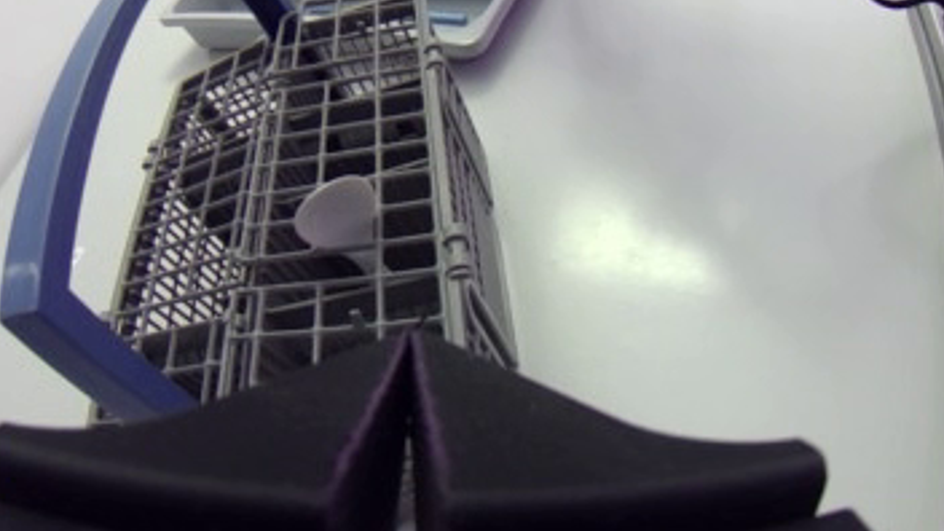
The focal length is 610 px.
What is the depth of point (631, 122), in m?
0.35
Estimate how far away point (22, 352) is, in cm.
42.0
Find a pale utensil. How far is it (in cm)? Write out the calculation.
Position in the image: (341, 215)
Endpoints: (296, 223), (374, 223)
Size in pixels = 374 - 296 = 78 px
Physical size: about 2.7 cm
Distance = focal length * physical size / size in pixels = 610 * 2.7 / 78 = 21.1 cm
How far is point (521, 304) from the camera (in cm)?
30.1
